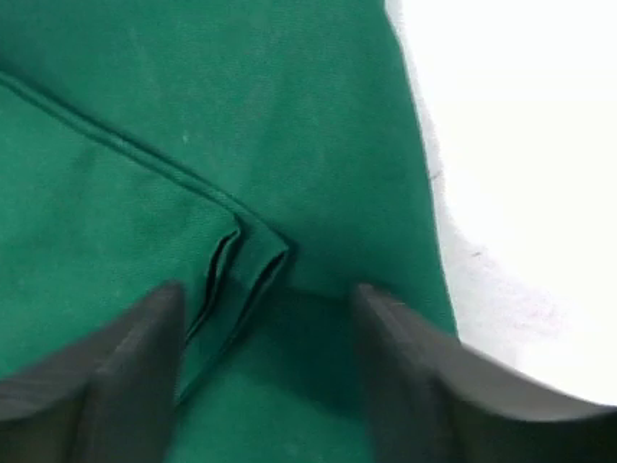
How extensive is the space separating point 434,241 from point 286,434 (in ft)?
0.232

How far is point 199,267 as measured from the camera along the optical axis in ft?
0.554

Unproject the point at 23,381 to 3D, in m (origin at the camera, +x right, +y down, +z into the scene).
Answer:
(-0.042, 0.022, 0.079)

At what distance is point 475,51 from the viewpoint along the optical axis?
0.176 m

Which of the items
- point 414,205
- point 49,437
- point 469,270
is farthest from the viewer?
point 469,270

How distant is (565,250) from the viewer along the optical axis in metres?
0.182

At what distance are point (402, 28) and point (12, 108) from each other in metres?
0.133

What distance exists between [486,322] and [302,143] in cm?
9.0

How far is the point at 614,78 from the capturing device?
166 millimetres

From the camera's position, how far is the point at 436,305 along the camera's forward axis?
0.530 ft

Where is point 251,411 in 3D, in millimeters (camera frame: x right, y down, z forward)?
(-17, 55, 170)

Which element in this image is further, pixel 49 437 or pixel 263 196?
pixel 263 196

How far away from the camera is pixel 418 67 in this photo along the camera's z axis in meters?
0.182

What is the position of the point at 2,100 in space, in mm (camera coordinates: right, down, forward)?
(-105, -45, 183)

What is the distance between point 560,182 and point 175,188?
0.118 m

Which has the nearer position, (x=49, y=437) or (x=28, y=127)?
(x=49, y=437)

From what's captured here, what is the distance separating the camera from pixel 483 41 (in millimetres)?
174

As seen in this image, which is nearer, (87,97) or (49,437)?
(49,437)

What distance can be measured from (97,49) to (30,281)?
0.271 feet

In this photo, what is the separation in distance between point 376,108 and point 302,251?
0.046m

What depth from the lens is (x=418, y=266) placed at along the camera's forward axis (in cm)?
16.1

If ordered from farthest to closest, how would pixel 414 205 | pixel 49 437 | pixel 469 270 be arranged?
1. pixel 469 270
2. pixel 414 205
3. pixel 49 437

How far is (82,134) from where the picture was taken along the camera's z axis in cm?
17.7
